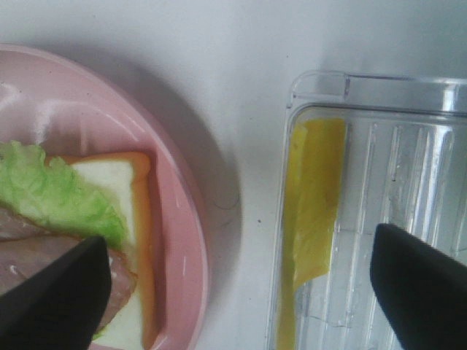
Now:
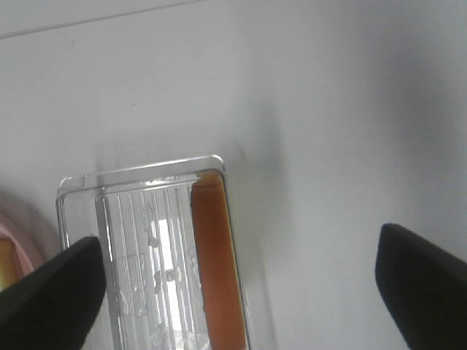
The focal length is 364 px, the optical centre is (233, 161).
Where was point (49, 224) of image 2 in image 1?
[212, 143]
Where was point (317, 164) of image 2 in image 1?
out of view
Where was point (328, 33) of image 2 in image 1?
out of view
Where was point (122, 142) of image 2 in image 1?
[381, 19]
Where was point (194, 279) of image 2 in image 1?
hidden
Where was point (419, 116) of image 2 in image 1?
out of view
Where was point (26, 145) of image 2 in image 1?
out of view
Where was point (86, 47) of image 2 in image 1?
out of view
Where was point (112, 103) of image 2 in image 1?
out of view
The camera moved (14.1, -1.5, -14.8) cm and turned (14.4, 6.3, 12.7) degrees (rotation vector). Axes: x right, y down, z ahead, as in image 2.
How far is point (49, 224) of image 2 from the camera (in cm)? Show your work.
In image 1: (212, 143)
Lens distortion: small
Without the rotation = (212, 143) rotated by (-14.4, -6.3, -12.7) degrees = (177, 245)
Shift in x = 177 - 49 = 128 px
Pixels from centre = 177 - 233 = -56 px
Depth = (focal length × move right - pixels from centre × move ahead) / shift = (364 × 14.1 - (-56) × (-14.8)) / 128 = (5132.4 - 828.8) / 128 = 4303.6 / 128 = 33.6 cm
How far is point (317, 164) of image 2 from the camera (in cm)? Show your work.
In image 1: out of view, so can't triangulate
Estimated depth ≈ 32.3 cm
